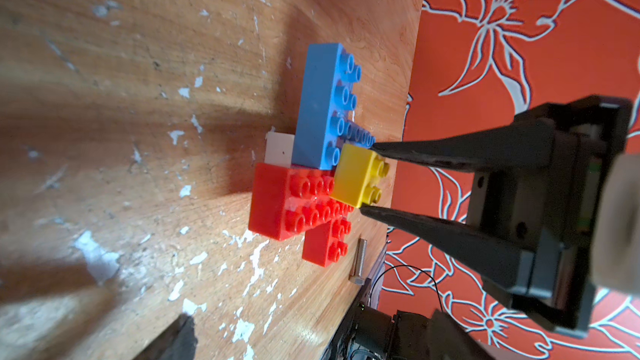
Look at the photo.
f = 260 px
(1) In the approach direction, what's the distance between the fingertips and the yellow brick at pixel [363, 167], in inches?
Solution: Close to 2.9 in.
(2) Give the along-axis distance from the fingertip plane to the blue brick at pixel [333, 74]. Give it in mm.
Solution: It's 80 mm.
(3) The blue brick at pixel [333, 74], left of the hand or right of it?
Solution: Pretty sure it's right.
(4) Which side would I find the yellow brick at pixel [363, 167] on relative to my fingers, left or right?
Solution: Going by the photo, right.
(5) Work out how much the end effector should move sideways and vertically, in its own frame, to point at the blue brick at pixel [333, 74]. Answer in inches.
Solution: Move the gripper 0.6 in to the right and 3.0 in up.
